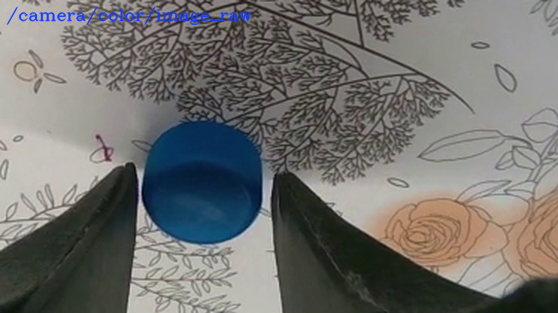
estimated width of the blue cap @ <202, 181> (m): 0.028
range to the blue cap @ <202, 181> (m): 0.135
